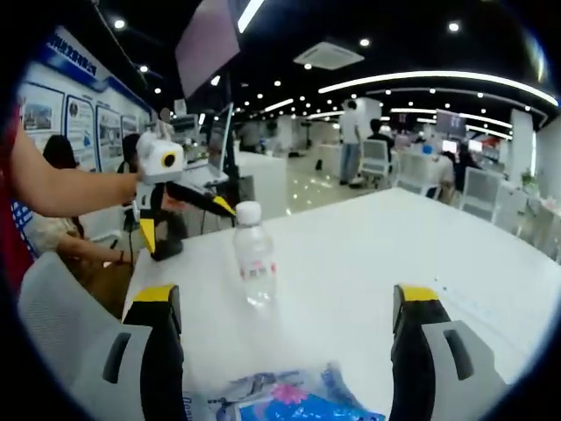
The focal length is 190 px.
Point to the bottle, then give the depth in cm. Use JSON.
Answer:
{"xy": [254, 254], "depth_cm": 24.5}

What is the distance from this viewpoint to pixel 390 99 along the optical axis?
13.444ft

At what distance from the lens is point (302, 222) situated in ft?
1.90

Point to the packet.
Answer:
(289, 399)

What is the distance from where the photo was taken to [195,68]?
0.53 m

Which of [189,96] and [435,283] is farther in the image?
[189,96]

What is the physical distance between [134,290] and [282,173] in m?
1.84

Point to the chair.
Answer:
[53, 307]

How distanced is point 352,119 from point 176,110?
3.98 meters

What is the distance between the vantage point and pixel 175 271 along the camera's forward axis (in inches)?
14.11

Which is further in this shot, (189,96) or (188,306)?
(189,96)

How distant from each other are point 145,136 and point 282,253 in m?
0.38

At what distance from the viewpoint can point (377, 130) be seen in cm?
245.4

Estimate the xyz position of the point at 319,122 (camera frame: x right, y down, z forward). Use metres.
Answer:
(0.973, -2.347, 4.717)

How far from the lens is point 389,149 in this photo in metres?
2.33

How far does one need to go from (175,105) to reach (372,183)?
4.69m

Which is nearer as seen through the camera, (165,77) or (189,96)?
(189,96)

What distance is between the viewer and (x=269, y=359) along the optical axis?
18.9 cm

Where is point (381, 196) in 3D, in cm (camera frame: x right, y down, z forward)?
(45.3, -4.8, 78.2)

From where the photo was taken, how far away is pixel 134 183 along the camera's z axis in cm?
25.1
